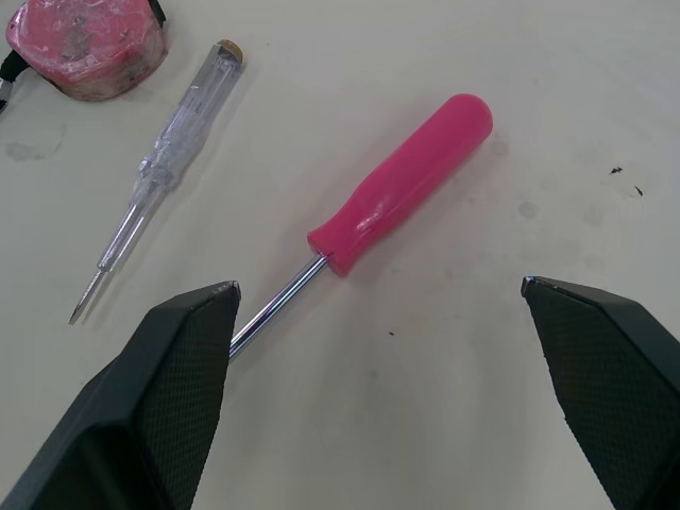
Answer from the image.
(1) What distance separates the spot at pixel (x=284, y=462) from the spot at pixel (x=308, y=351)?
A: 0.04 meters B: 0.06 meters
Solution: A
(2) What distance separates the spot at pixel (x=350, y=158) from the spot at pixel (x=139, y=329)?
A: 0.06 meters B: 0.12 meters
Solution: B
(3) What distance separates the spot at pixel (x=576, y=204) from the spot at pixel (x=412, y=189)?
A: 0.12 meters B: 0.07 meters C: 0.04 meters D: 0.21 meters
Solution: B
(4) The spot at pixel (x=412, y=189) or the spot at pixel (x=139, y=329): which one is nearer the camera?
A: the spot at pixel (x=139, y=329) B: the spot at pixel (x=412, y=189)
Solution: A
